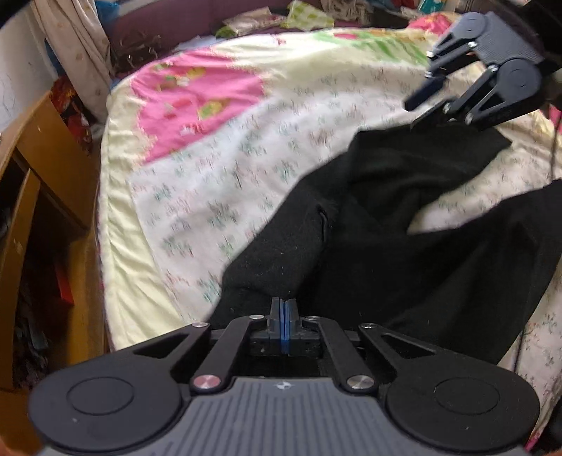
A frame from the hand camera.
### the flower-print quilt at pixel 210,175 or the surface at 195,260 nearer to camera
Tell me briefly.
Going with the surface at 195,260.

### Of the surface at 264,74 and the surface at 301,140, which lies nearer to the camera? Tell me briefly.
The surface at 301,140 is nearer the lens.

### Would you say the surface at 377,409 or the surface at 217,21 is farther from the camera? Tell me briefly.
The surface at 217,21 is farther.

